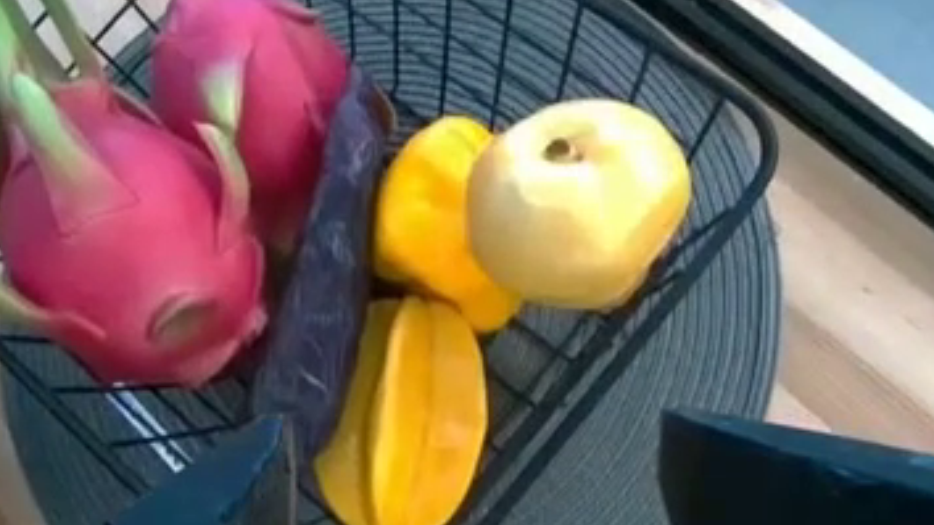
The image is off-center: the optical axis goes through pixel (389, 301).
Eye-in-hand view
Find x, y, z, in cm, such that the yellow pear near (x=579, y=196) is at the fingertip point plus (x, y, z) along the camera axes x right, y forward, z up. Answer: (4.5, 16.3, 5.2)
